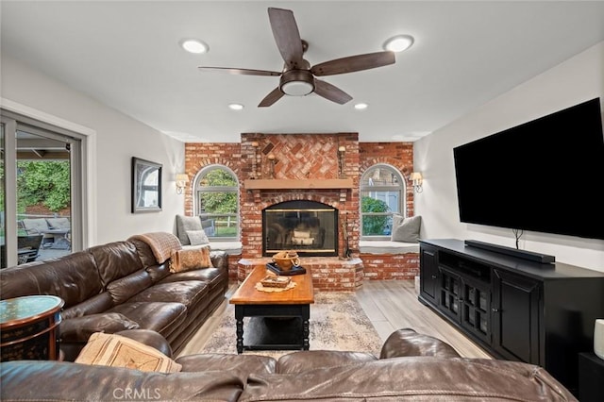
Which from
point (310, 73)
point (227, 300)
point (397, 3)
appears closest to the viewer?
point (397, 3)

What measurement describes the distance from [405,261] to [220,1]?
4439 millimetres

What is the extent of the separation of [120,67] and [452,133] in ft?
13.3

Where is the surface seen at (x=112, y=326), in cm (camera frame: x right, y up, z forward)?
(-111, -74, 161)

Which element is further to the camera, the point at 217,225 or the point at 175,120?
the point at 217,225

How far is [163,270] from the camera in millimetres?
3289

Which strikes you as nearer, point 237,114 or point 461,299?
point 461,299

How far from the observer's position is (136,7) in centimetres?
158

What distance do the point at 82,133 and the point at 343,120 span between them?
3.10m

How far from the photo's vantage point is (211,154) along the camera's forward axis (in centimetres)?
538

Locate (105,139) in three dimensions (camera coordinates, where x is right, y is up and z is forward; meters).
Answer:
(-2.31, 0.73, 3.21)

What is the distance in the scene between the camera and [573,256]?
218 centimetres

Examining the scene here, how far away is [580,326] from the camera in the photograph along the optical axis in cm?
186

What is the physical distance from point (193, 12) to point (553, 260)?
313 centimetres

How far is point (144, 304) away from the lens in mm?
2355

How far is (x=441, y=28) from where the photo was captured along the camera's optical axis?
1778mm

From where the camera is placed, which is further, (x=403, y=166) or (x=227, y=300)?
(x=403, y=166)

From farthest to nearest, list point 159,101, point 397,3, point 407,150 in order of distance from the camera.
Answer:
1. point 407,150
2. point 159,101
3. point 397,3

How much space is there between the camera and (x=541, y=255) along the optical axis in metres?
2.19

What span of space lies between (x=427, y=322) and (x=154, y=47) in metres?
3.67

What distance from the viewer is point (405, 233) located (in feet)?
16.6

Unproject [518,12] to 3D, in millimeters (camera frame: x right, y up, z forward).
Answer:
(1302, 1131, 1641)

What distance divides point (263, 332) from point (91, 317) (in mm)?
1515
